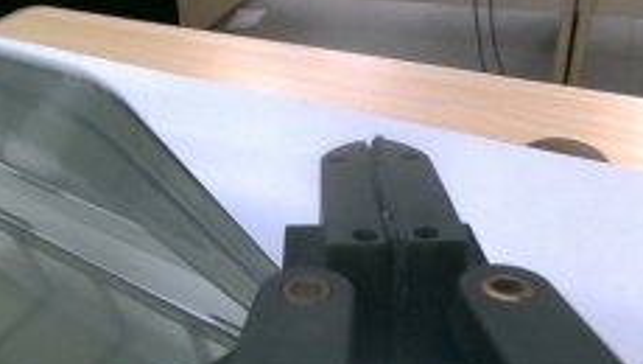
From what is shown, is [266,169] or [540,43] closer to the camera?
[266,169]

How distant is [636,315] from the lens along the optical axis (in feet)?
0.771

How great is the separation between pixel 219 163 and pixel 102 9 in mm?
963

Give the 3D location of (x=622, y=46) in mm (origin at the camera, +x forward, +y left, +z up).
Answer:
(1531, -764, 346)

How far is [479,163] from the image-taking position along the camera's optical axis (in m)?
0.315

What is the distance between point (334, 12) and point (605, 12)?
674 millimetres

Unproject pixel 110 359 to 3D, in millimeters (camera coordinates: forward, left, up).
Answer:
(242, 83, -70)

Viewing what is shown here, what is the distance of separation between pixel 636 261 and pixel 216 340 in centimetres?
17.5

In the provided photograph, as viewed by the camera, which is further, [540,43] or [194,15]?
[194,15]

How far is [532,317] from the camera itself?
0.217 feet

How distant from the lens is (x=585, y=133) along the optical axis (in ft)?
1.190

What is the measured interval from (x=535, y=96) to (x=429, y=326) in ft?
1.132

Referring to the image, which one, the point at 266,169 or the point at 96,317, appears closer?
the point at 96,317

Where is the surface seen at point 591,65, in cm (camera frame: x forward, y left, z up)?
(158.3, -70.8, 30.5)

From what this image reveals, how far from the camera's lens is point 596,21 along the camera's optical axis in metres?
1.493

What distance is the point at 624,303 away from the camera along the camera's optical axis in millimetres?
240

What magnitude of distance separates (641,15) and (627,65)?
9.03 inches

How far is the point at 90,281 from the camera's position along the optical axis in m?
0.274

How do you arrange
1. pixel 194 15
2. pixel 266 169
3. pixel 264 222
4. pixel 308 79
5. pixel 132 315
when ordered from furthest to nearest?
pixel 194 15 > pixel 308 79 > pixel 266 169 > pixel 264 222 > pixel 132 315

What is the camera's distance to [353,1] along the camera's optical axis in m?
1.606

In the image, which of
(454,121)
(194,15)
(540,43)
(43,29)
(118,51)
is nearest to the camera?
(454,121)

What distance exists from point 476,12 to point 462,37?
85mm

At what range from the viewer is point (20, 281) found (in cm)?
28.0
